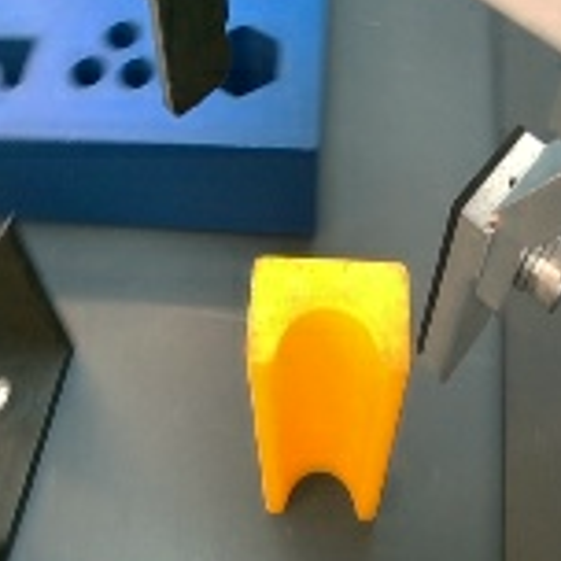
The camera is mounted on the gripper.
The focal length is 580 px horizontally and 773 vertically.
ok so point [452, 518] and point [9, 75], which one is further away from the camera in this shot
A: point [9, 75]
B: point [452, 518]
A
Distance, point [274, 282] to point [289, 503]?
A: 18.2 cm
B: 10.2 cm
B
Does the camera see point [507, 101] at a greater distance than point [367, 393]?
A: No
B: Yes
B
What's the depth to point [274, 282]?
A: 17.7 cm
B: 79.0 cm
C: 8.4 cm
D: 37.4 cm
A
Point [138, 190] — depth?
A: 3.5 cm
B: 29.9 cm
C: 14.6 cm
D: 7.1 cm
B
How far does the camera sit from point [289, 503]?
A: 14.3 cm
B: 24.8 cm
B
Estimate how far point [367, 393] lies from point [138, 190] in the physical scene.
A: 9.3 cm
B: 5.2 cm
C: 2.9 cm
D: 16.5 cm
D
